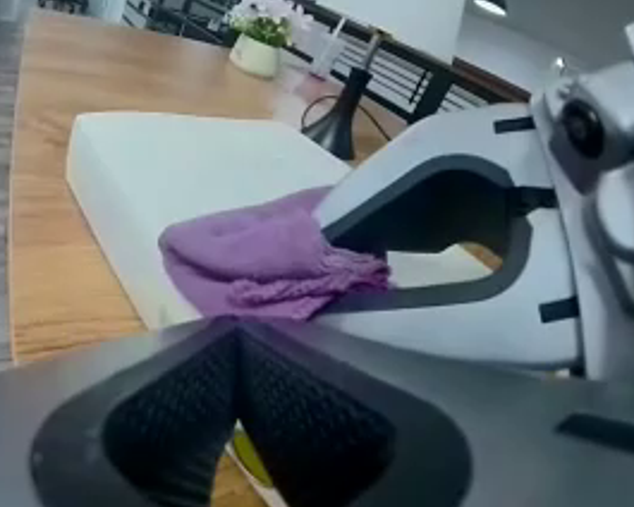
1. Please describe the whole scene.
A robot gripper with pale and dark jaws is at a purple cloth resting on a large white block on a wooden table. A pot of flowers and a dark, cone-shaped object with a cable near it stand further back. The background looks like an indoor room with dark railings or shelving and a bright ceiling light.
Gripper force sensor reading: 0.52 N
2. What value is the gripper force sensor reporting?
The gripper force sensor is reporting 0.52 N.
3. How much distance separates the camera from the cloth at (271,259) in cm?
12.5 cm.
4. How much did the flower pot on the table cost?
The photo can't show what the flower pot cost, so I can't tell.
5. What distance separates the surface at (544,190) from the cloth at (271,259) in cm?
9.5 cm.
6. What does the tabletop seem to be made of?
Wood, or a wood-look laminate
